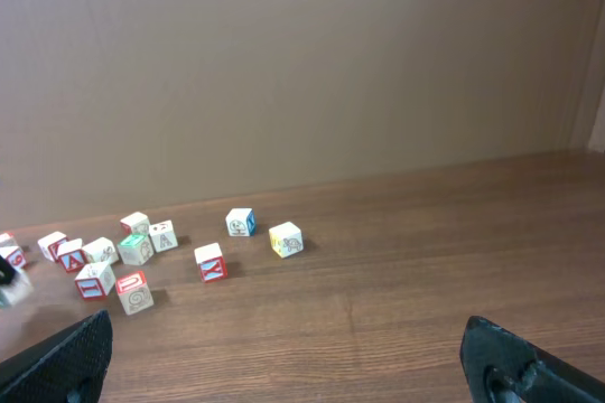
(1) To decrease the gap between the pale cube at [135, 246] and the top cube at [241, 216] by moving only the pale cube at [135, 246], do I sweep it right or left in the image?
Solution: Right
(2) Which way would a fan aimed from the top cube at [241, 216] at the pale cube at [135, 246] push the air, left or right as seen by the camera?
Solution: Left
